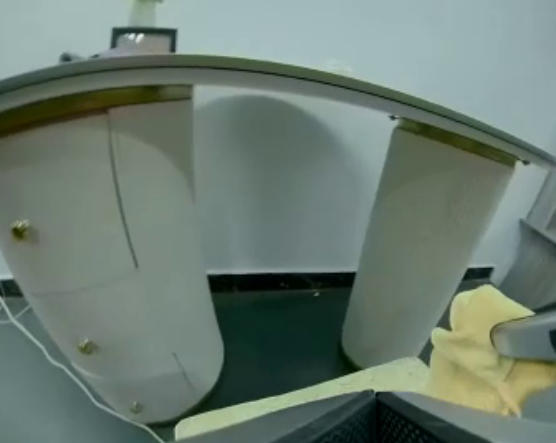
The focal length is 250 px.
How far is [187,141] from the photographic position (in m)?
0.46

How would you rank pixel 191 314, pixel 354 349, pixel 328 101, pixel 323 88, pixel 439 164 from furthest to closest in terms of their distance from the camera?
pixel 328 101 → pixel 354 349 → pixel 191 314 → pixel 439 164 → pixel 323 88

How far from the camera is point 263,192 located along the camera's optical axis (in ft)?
2.90

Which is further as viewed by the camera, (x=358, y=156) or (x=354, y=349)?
(x=358, y=156)

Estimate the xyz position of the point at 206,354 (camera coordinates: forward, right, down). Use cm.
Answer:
(61.3, -20.4, 33.0)

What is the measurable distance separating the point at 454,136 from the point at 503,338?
1.164 feet

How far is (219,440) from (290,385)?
2.463 feet

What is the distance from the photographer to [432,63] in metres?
0.68

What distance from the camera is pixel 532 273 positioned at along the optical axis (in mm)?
861

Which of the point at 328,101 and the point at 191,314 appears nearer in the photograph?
the point at 191,314

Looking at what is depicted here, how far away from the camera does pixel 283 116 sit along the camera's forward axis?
2.562 feet

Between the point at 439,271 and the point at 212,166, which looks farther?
the point at 212,166

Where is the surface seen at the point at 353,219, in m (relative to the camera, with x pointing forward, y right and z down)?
(0.930, 0.281, -0.015)

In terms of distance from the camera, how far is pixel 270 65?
240 millimetres

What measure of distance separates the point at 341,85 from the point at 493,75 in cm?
90.9

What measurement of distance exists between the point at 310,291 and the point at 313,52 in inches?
34.60

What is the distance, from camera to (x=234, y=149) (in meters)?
0.82

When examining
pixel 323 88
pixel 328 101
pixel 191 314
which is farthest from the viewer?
pixel 328 101

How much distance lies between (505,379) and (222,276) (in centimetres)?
99.4

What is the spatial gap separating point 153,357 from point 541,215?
1685 mm

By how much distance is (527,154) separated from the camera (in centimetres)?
26.5

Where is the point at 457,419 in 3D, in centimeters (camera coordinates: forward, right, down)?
(4.6, 5.0, 6.0)

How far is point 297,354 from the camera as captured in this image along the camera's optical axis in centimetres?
77.2
